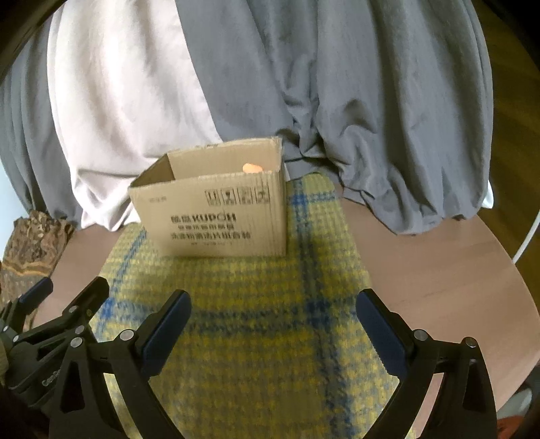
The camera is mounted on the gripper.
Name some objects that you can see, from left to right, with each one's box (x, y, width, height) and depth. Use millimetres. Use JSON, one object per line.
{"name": "yellow blue plaid cloth", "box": [91, 174, 307, 265], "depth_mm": 222}
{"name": "cardboard box", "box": [129, 137, 158, 119], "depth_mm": 258}
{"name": "orange object", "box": [242, 163, 22, 10], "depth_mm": 355}

